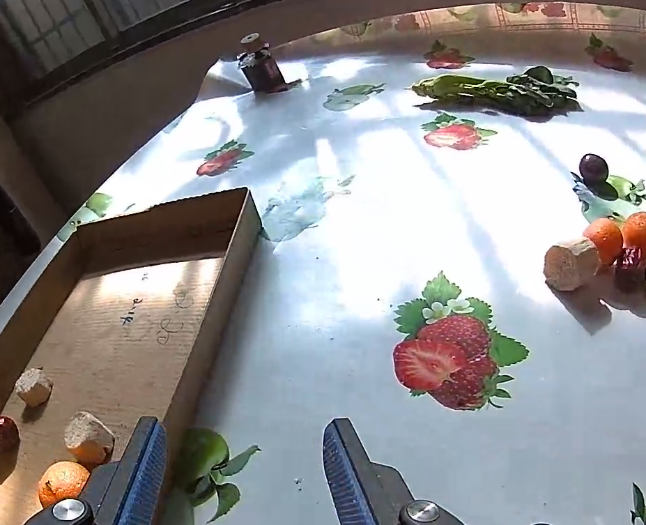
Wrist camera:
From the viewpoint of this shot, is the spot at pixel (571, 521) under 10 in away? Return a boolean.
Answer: true
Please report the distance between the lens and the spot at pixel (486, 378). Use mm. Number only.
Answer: 201
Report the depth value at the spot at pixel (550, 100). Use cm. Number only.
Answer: 38.7
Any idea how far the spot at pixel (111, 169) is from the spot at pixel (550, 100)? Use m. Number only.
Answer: 1.770
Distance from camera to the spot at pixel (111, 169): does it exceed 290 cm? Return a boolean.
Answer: false
